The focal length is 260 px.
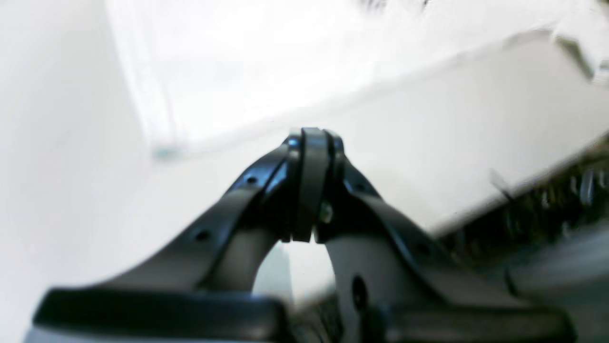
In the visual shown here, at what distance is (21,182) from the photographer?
0.185m

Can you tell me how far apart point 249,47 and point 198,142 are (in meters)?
0.108

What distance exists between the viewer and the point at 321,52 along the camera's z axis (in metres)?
0.263

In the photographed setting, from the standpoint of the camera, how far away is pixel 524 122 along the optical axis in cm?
27.5

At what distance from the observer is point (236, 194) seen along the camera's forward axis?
80 mm

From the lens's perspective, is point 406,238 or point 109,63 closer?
point 406,238

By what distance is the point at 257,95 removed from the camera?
0.793 ft

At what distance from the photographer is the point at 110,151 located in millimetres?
204

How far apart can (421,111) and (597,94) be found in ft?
0.814

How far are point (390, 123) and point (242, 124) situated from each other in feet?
0.460

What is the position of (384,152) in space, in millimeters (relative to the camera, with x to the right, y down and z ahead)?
(69, -20, 236)

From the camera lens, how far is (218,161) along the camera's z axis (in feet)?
0.699

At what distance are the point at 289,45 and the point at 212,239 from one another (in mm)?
243

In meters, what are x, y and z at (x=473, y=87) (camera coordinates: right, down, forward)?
(0.183, -0.097, 0.286)

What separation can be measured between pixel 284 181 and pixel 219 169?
135 millimetres

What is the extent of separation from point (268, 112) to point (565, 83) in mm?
362

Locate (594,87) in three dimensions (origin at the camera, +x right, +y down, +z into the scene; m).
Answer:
(0.355, -0.107, 0.314)

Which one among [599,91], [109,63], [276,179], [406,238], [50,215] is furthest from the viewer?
[599,91]

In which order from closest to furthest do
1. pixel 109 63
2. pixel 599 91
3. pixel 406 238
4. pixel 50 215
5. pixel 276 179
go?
pixel 406 238, pixel 276 179, pixel 50 215, pixel 109 63, pixel 599 91

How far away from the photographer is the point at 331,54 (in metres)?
0.265

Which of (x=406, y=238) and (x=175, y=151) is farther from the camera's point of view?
(x=175, y=151)

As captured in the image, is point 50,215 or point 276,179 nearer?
point 276,179

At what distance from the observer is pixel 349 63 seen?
267 millimetres
